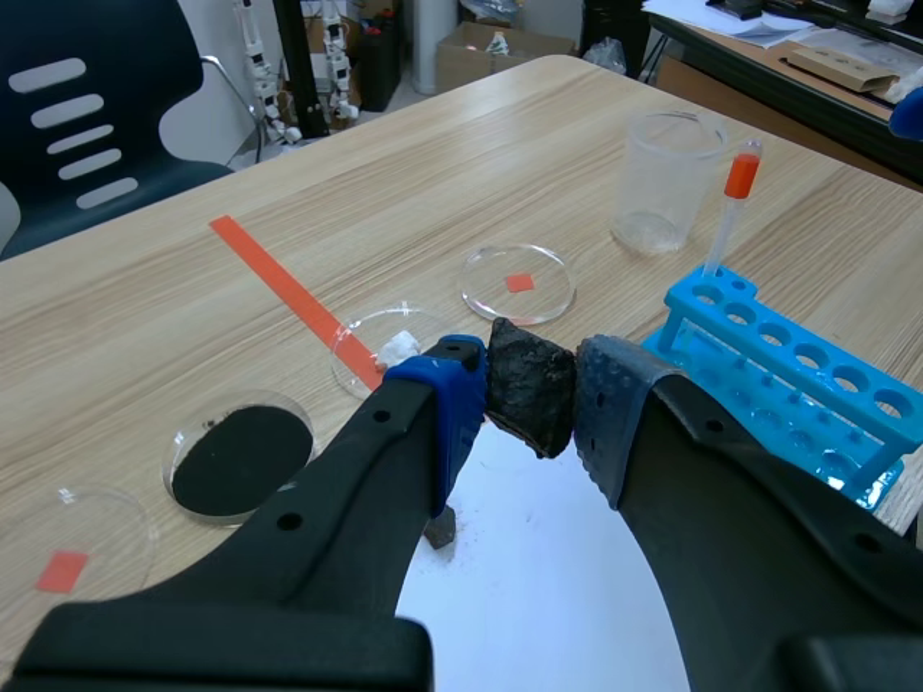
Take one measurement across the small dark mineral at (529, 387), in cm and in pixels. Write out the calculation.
Actual size ≈ 2.1 cm
Edge pixels: (488, 387), (573, 389)
Size in the image = √((573 − 488)² + (389 − 387)²) = 85 px
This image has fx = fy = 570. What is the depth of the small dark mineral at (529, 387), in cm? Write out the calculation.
Distance = focal length × actual size / size in the image = 570 × 2.1 / 85 = 14.1 cm
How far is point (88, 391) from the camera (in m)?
0.369
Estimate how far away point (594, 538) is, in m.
0.308
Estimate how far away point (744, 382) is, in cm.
36.3
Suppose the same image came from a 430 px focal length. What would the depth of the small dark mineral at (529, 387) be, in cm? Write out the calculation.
Distance = focal length × actual size / size in the image = 430 × 2.1 / 85 = 10.6 cm
